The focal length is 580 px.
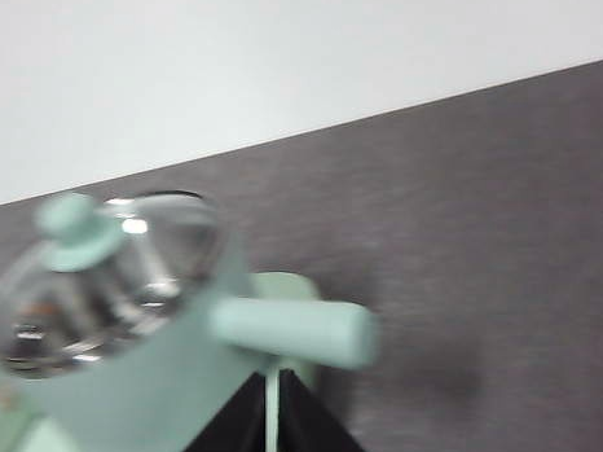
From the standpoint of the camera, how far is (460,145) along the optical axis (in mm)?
619

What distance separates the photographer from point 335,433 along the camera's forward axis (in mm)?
93

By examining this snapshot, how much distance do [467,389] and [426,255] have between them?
144 millimetres

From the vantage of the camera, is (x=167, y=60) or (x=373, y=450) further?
(x=167, y=60)

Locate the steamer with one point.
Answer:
[118,332]

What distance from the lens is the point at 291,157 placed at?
2.413 ft

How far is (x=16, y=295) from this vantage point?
0.326 m

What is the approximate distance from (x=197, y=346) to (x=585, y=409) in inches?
8.49

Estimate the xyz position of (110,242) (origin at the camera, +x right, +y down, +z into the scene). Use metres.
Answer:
(-0.105, 0.009, 0.315)

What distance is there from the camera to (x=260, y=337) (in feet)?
0.958

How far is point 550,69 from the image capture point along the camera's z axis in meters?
0.689

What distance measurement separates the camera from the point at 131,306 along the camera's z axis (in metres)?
0.294

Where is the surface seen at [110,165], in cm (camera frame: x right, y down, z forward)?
(-29.0, -9.3, 87.8)

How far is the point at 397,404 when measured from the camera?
36.9 cm

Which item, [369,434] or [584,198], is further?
[584,198]

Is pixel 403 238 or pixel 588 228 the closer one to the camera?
pixel 588 228

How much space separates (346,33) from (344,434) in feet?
2.201

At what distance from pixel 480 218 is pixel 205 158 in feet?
1.456
